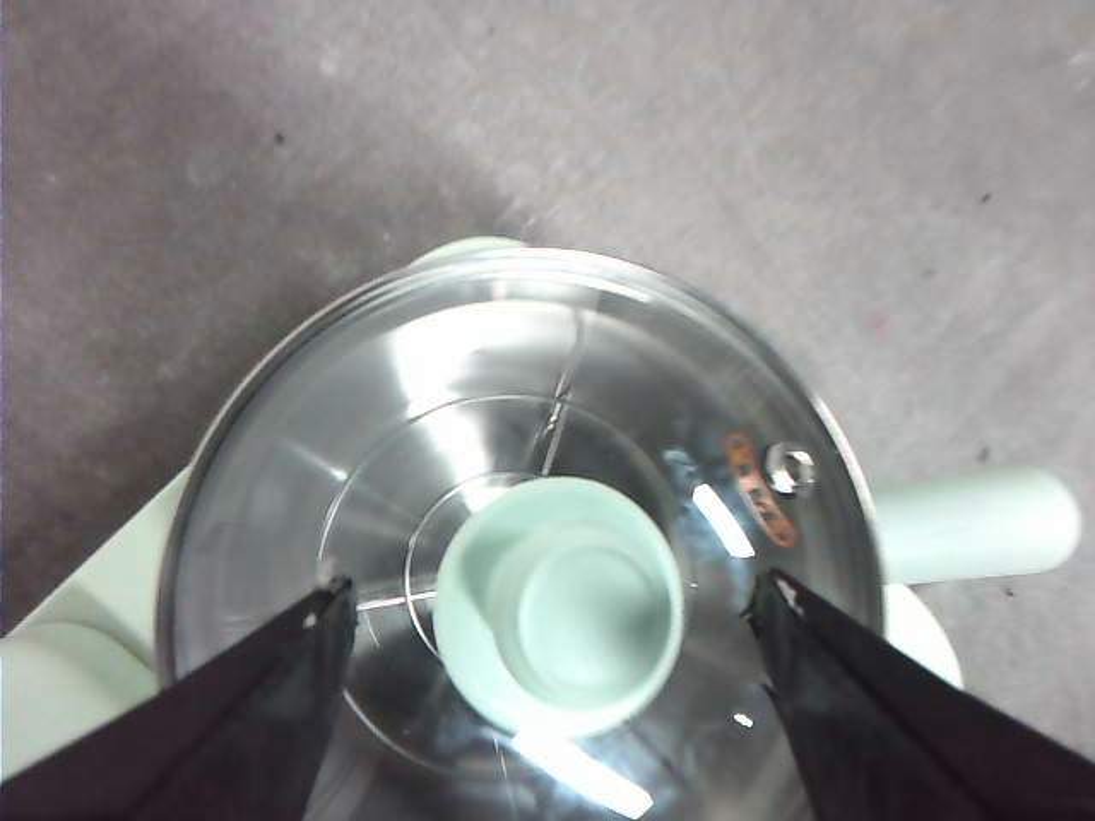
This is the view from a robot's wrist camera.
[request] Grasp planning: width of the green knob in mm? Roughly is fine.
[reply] 48
